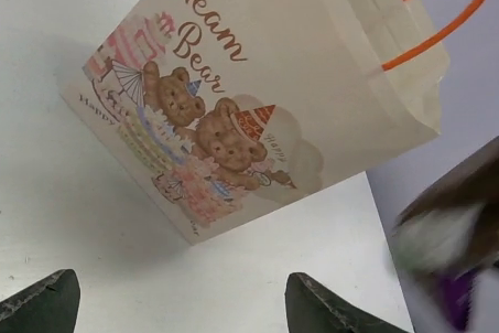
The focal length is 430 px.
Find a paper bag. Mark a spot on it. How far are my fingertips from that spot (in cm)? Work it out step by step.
Where the fingertips would meet: at (179, 281), depth ≈ 14.9 cm
Paper bag: at (241, 95), depth ≈ 31.7 cm
Forward = object depth - fingertip depth = 31.7 - 14.9 = 16.8 cm
Right of the fingertips ≈ 3.9 cm
Down from the fingertips ≈ -11.7 cm
Distance = √(forward² + right² + down²) = √(16.8² + 3.9² + (-11.7)²) = 20.8 cm
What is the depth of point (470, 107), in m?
0.727
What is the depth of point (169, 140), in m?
0.385
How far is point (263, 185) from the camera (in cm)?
36.7
